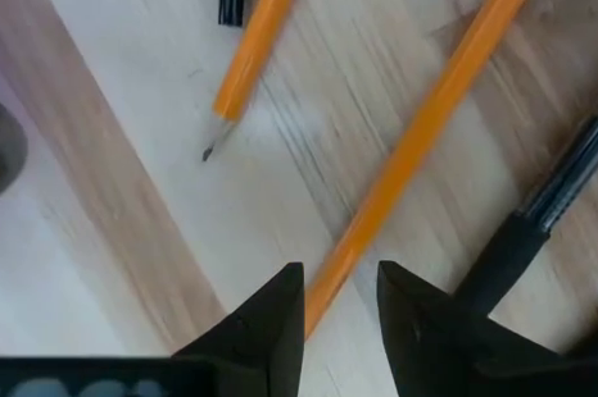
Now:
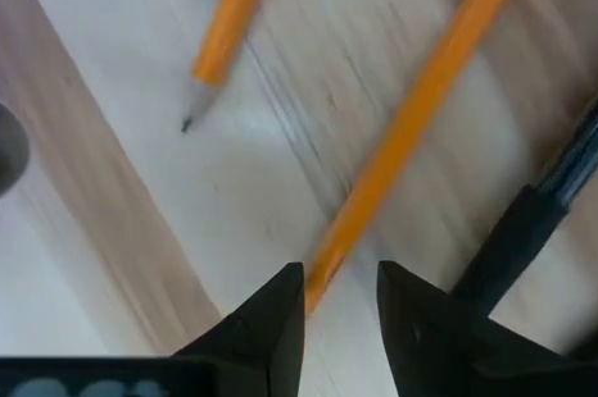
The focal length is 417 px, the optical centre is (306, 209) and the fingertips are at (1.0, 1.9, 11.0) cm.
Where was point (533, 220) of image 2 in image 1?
[519, 243]
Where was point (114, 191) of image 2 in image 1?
[137, 210]
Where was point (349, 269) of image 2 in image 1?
[353, 284]
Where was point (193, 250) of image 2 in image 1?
[209, 264]
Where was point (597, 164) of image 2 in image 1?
[574, 195]
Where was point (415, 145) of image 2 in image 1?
[412, 175]
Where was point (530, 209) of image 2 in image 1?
[516, 232]
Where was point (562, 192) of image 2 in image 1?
[544, 219]
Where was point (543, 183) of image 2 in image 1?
[527, 210]
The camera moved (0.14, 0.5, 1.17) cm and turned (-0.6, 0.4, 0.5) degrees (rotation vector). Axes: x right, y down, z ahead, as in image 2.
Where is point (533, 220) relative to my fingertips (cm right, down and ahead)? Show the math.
Same point in image 1: (519, 243)
Lens distortion: small
Corrected for the turn = (519, 243) rotated by (0.6, -0.4, -0.5) degrees = (515, 237)
Shift in x = 515 - 533 = -18 px
Pixels from centre = 515 - 306 = 209 px
Depth = (focal length * move right - pixels from centre * move ahead) / shift = (417 * 0.14 - 209 * 1.17) / (-18) = (58.38 - 244.53) / (-18) = -186.15 / (-18) = 10.3 cm
Right of the camera = (x - centre x) * depth / focal length = (533 - 306) * 10.3 / 417 = 5.6 cm
Down from the camera = (y - centre y) * depth / focal length = (220 - 209) * 10.3 / 417 = 0.3 cm
Offset = (right, down, depth) - fingertips = (5.6, 0.3, 10.3) - (1.0, 1.9, 11.0) = (4.6, -1.6, -0.7) cm
Between the fingers? maybe
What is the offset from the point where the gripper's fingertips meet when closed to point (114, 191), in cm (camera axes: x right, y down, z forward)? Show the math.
Same point in image 1: (137, 210)
Lens distortion: small
Corrected for the turn = (137, 210) rotated by (0.6, -0.4, -0.5) degrees = (134, 207)
Shift in x = 134 - 114 = 20 px
Pixels from centre = 134 - 306 = -172 px
Depth = (focal length * move right - pixels from centre * move ahead) / shift = (417 * 0.14 - (-172) * 1.17) / 20 = (58.38 - (-201.24)) / 20 = 259.62 / 20 = 13.0 cm
Right of the camera = (x - centre x) * depth / focal length = (114 - 306) * 13.0 / 417 = -6.0 cm
Down from the camera = (y - centre y) * depth / focal length = (191 - 209) * 13.0 / 417 = -0.6 cm
Offset = (right, down, depth) - fingertips = (-6.0, -0.6, 13.0) - (1.0, 1.9, 11.0) = (-7.0, -2.5, 2.0) cm
Between the fingers? no
